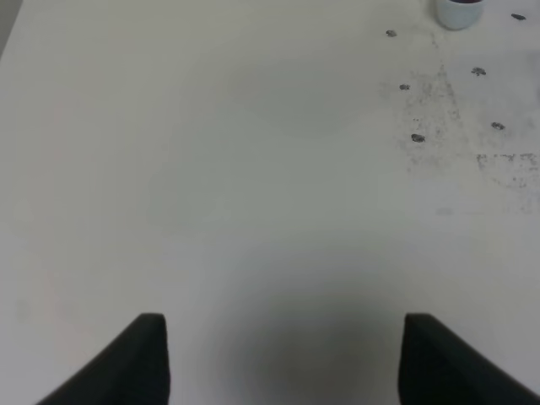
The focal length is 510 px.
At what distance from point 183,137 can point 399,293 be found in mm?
232

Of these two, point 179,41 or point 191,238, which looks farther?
point 179,41

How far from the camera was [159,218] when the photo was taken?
0.418 meters

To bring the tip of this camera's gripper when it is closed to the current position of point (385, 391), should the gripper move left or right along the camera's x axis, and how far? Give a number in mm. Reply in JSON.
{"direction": "right", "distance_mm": 69}

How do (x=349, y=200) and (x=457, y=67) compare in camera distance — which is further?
(x=457, y=67)

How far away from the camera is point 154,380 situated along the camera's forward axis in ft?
0.356

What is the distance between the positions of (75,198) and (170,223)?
0.087 metres

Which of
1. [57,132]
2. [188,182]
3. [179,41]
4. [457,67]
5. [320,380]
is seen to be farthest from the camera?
[179,41]

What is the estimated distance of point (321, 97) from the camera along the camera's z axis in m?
0.488

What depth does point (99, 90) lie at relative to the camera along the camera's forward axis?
19.73 inches

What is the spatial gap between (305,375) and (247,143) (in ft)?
0.687

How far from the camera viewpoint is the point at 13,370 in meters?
0.352

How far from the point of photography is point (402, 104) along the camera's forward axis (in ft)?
1.575

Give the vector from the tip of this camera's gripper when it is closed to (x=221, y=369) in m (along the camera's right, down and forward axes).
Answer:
(-0.040, 0.081, 0.225)

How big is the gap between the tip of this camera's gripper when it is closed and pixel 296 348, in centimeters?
24.2

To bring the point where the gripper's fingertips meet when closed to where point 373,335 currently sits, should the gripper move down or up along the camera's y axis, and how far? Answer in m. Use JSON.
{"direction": "down", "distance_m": 0.061}

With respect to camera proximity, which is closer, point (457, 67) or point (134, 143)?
point (134, 143)

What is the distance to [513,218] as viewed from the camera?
1.341ft

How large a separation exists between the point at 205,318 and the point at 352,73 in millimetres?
280

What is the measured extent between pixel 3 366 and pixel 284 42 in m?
0.385

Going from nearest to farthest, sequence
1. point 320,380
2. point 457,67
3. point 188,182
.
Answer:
1. point 320,380
2. point 188,182
3. point 457,67

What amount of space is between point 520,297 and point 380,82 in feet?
0.771

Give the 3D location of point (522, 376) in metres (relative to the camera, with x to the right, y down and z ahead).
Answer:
(0.164, 0.113, 0.342)

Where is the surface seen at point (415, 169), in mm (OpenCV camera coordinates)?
(120, -31, 438)

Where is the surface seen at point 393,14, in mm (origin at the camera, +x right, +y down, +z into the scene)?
(127, -204, 550)

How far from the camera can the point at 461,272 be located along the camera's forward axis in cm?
38.4

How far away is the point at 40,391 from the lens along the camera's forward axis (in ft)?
1.127
